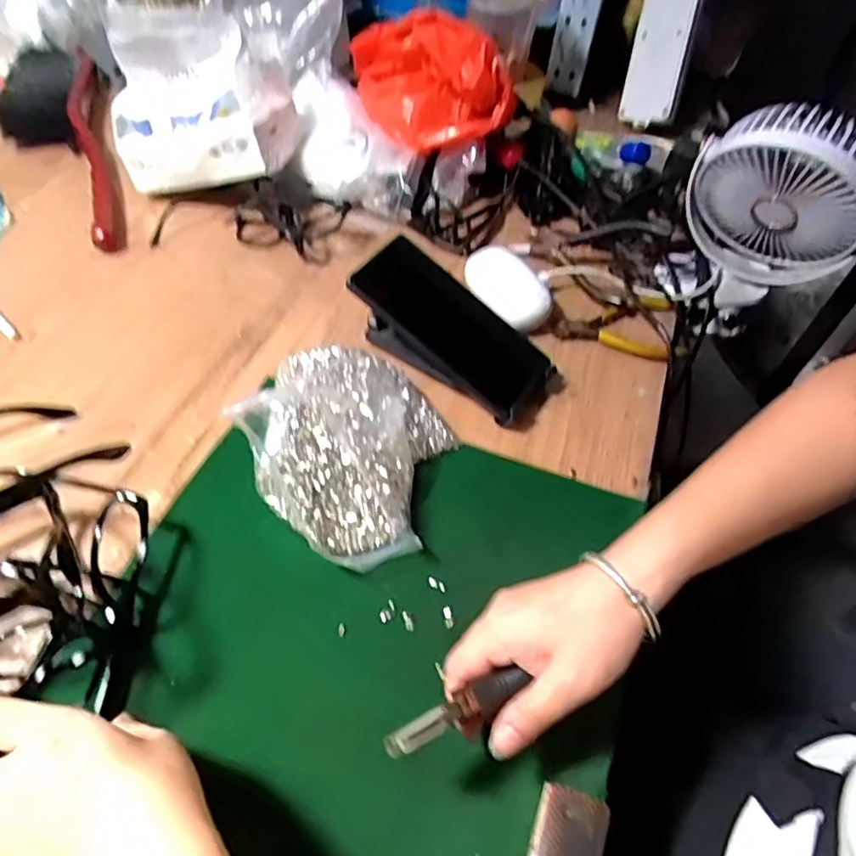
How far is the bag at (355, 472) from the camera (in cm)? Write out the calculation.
Edges: (277, 372), (422, 547)
Real size ≈ 16.2 cm
Apparent size = √((422 − 277)² + (547 − 372)²) = 227 px
Focal length ≈ 610 px
Depth = focal length × real size / apparent size = 610 × 16.2 / 227 = 43.5 cm
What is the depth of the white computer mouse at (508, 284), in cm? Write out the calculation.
Edges: (470, 254), (547, 319)
Real size ≈ 9.2 cm
Apparent size = √((547 − 470)² + (319 − 254)²) = 101 px
Depth = focal length × real size / apparent size = 610 × 9.2 / 101 = 55.6 cm
